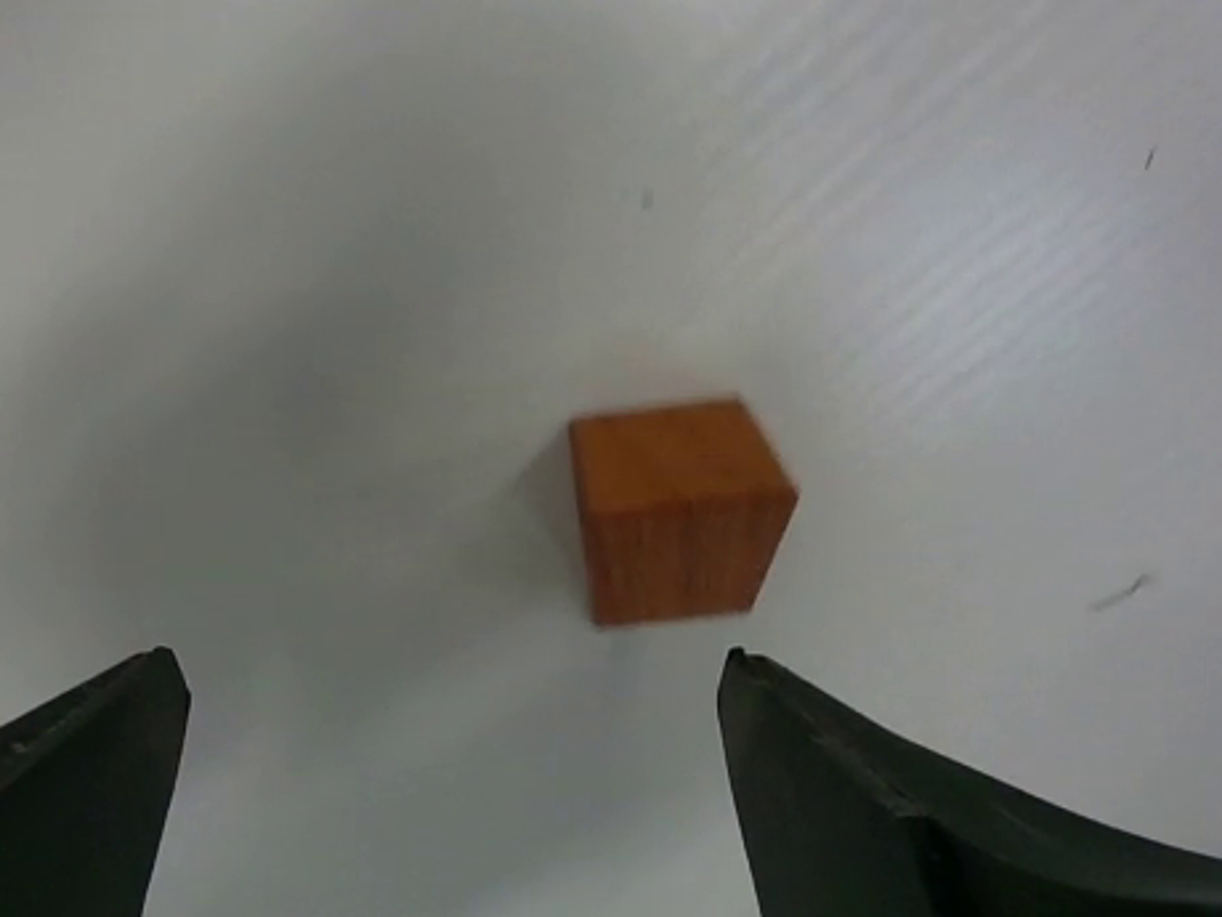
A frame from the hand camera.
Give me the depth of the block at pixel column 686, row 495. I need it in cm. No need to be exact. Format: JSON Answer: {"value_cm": 14}
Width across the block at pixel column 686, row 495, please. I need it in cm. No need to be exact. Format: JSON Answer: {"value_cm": 3}
